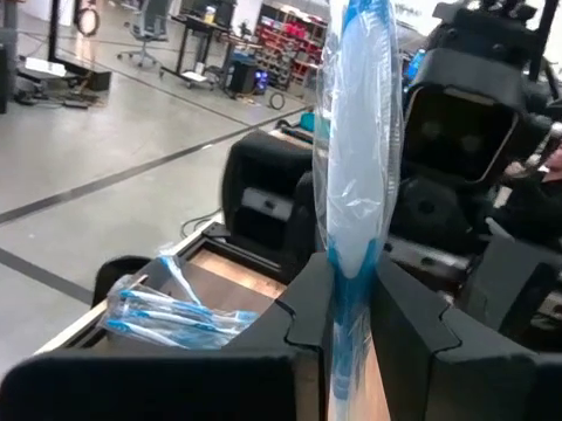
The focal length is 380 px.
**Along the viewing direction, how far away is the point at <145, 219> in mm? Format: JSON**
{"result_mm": 2471}

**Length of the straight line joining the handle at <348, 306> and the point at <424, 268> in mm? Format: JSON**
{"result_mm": 92}

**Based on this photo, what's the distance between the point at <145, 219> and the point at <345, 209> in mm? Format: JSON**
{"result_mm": 2532}

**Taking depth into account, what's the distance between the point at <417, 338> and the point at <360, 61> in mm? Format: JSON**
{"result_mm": 57}

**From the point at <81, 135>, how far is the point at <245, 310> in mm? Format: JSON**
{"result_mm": 3329}

